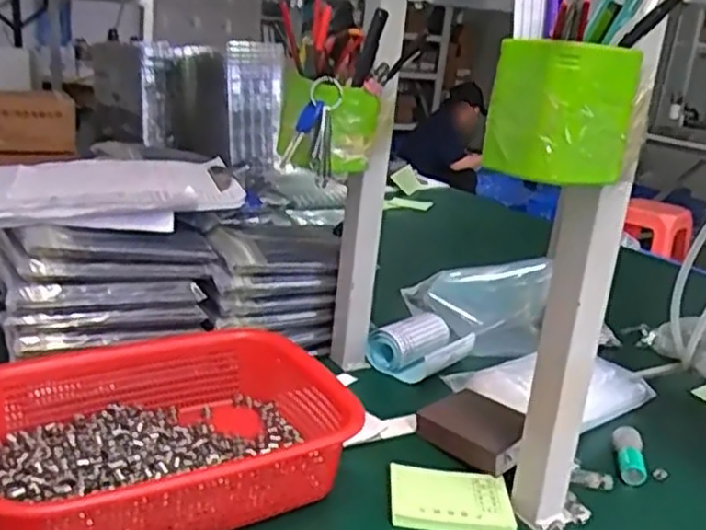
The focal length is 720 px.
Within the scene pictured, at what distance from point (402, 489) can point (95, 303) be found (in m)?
0.348

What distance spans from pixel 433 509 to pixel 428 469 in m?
0.055

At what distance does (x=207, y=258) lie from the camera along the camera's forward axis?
2.530ft

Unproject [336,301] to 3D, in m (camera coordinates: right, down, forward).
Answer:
(-0.019, 0.042, 0.835)

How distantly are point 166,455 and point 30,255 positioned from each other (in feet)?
0.826

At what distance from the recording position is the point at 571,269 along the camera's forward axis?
516 millimetres

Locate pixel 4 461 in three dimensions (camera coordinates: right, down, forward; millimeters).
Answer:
(-273, 154, 554)

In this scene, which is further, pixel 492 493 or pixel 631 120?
pixel 492 493

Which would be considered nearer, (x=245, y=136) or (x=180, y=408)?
(x=180, y=408)

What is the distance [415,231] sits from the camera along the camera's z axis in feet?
6.021

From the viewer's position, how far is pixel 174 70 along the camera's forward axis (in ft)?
7.025

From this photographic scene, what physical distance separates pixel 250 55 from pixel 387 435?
151.5 cm

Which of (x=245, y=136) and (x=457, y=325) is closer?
(x=457, y=325)

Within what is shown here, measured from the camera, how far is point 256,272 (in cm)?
76.1

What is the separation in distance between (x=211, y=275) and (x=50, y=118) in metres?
0.907

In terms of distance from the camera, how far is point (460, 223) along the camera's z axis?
1862 mm

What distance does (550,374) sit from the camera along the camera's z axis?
1.811ft

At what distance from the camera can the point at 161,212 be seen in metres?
0.741

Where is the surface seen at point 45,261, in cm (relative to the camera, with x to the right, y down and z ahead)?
(-29.3, -0.3, 67.6)

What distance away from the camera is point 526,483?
581 millimetres

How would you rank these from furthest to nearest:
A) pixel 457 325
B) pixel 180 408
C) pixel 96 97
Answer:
pixel 96 97 > pixel 457 325 > pixel 180 408

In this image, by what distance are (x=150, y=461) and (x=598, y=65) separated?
1.368ft

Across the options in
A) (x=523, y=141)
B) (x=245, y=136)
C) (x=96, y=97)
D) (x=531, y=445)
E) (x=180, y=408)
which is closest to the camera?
(x=523, y=141)
